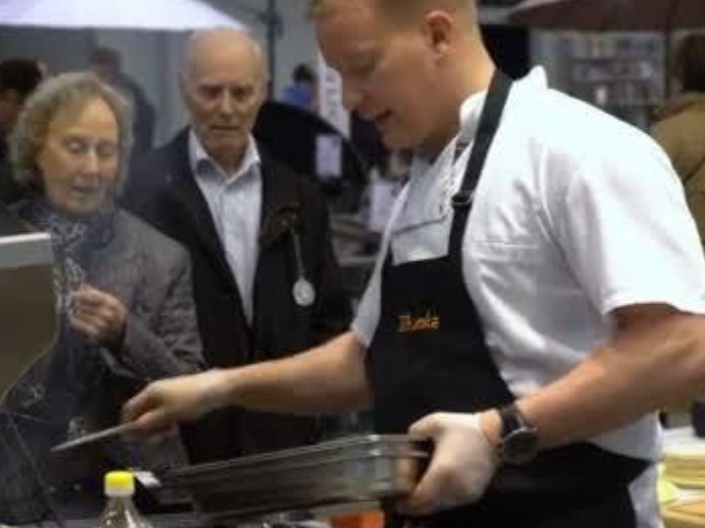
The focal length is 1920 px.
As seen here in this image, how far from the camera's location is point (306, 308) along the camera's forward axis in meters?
3.87

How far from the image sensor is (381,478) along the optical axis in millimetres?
1892

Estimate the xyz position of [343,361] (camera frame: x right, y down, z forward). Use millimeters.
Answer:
(-12, 125, 2458)

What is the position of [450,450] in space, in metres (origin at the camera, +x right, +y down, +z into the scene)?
(0.10, 0.19, 1.94)

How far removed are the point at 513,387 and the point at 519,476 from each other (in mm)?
102

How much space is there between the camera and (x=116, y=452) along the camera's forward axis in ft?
8.06

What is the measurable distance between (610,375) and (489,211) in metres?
0.24

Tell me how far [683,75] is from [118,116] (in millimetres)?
3334

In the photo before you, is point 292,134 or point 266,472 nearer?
point 266,472

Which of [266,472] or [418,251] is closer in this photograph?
[266,472]

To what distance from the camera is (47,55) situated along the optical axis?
67.4ft

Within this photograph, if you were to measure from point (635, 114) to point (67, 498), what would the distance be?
18.0m

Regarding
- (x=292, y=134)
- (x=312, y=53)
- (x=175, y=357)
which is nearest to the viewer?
(x=175, y=357)

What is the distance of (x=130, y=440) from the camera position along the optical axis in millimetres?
2419

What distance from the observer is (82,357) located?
286 cm

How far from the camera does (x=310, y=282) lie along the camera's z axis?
12.8ft

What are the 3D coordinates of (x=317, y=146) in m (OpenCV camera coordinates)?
(-0.21, -0.69, 11.21)

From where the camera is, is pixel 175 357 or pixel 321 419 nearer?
pixel 175 357

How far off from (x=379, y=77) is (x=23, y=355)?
0.59 m

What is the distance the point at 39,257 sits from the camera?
1692 millimetres

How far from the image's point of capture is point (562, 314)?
6.97 ft

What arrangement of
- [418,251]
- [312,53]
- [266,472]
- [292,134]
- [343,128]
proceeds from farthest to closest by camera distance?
[312,53], [343,128], [292,134], [418,251], [266,472]

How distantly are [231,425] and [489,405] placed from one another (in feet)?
5.44
